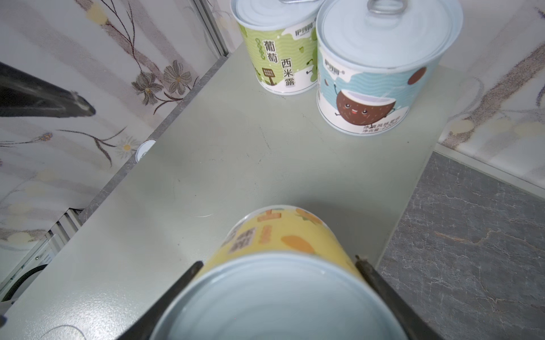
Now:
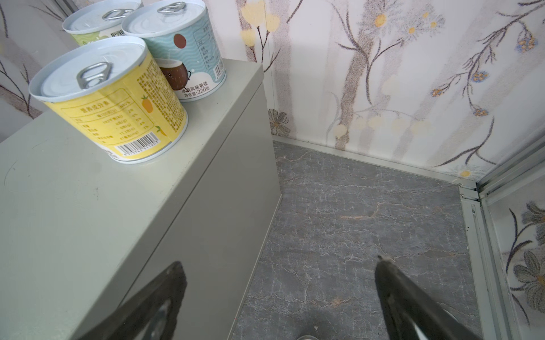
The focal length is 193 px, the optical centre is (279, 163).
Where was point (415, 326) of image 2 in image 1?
on the gripper
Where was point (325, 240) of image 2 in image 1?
[411, 253]
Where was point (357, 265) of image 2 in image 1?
[445, 290]
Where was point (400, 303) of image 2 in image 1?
on the gripper
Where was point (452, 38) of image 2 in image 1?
out of view
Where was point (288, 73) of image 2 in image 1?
hidden
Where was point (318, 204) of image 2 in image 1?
[409, 210]
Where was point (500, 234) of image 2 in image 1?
out of view
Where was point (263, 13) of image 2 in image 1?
out of view
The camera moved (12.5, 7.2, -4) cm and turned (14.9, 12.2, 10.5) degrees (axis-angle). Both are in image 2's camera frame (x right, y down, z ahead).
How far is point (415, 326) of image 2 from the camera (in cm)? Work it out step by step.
Same point in image 1: it moves with the camera, so can't triangulate
Depth by eye ≈ 6.8 cm
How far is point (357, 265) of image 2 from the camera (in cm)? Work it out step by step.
Same point in image 1: (445, 290)
Lens distortion: small, but non-square pixels can throw off triangulation
Depth by eye ≈ 41.9 cm
